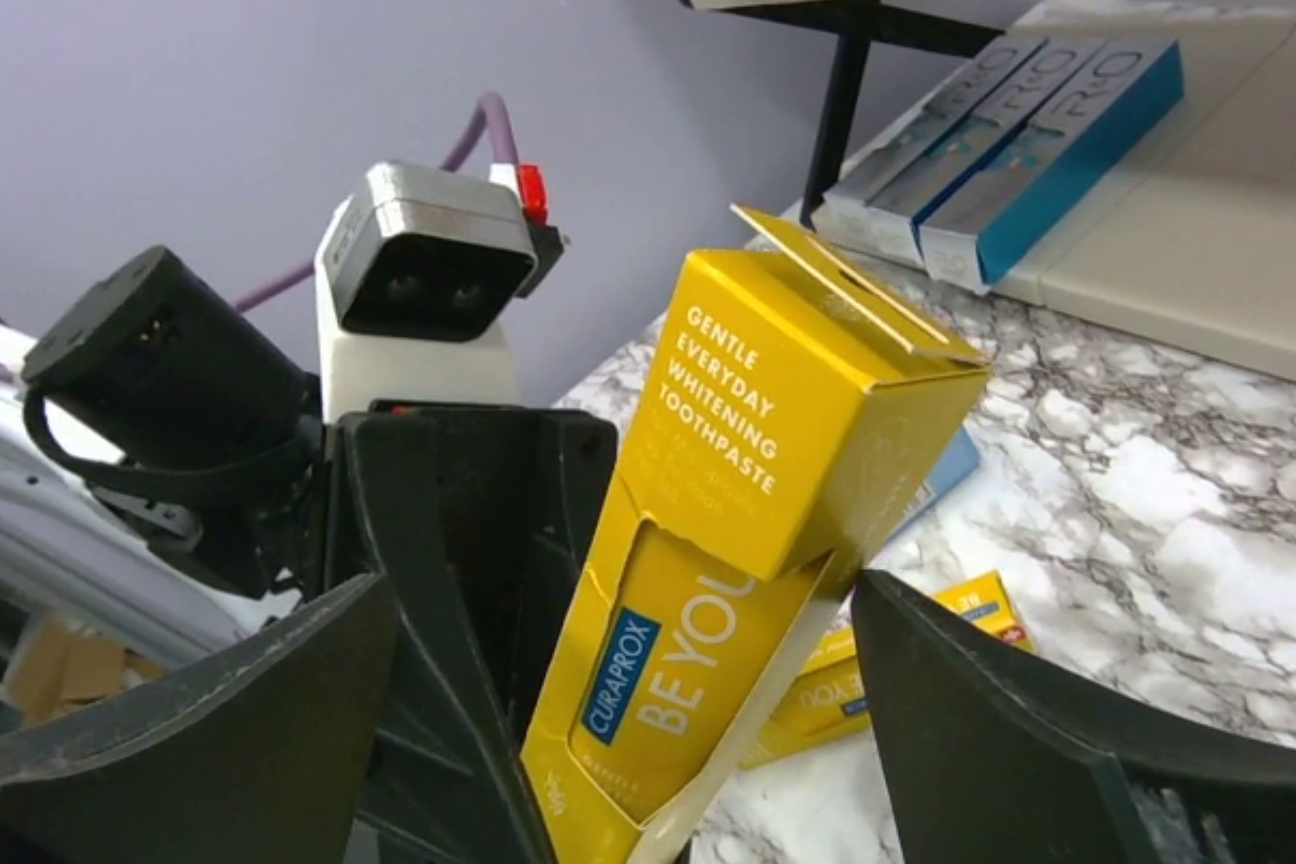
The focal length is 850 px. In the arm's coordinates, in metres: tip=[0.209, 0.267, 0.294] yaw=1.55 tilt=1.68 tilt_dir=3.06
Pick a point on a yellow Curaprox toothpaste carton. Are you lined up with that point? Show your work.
Yellow Curaprox toothpaste carton: pixel (804, 398)
Where the gripper would land if lowered vertically: (620, 591)
Error right in the image ≈ 0.047 m
Error up in the image ≈ -0.013 m (measured in the arm's xy plane; from this camera angle, the point appears above the landing spot)
Image right, in the arm's axes = (cos(yaw), sin(yaw)) = (cos(1.55), sin(1.55)) = (0.021, 1.000)
Image up, in the arm's axes = (-sin(yaw), cos(yaw)) = (-1.000, 0.021)
Move = error right × image right + error up × image up = 0.047 × (0.021, 1.000) + (-0.013) × (-1.000, 0.021) = (0.014, 0.047) m
Goal = tip + move = (0.209, 0.267) + (0.014, 0.047) = (0.223, 0.314) m
Length of the move = √(0.014² + 0.047²) = 0.049 m
Lined up (within 0.02 m)? 0.049 ≥ 0.02, so no
